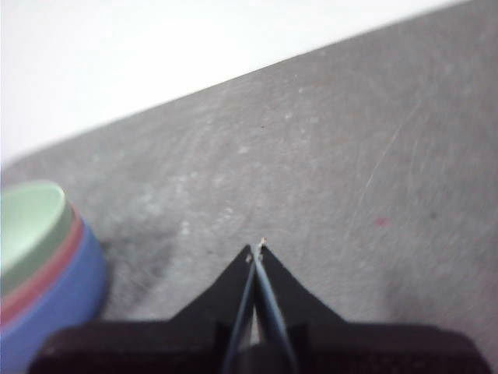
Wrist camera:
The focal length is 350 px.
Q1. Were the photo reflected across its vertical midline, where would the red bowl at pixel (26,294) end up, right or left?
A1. right

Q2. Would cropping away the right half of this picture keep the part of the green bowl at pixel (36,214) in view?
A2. yes

